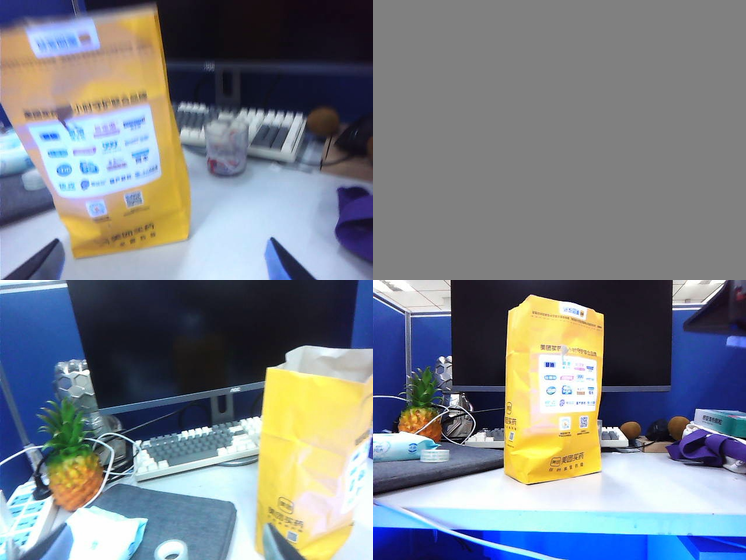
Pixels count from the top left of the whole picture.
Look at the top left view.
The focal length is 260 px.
With 25 cm more along my pointing direction, would I still be short of the bag located at 98,134? Write 1 for yes and 0 for no.
Answer:
0
Is the gripper's aim off the bag located at 98,134 by no more than 4.1 cm? Write 1 for yes and 0 for no.
Answer:
0
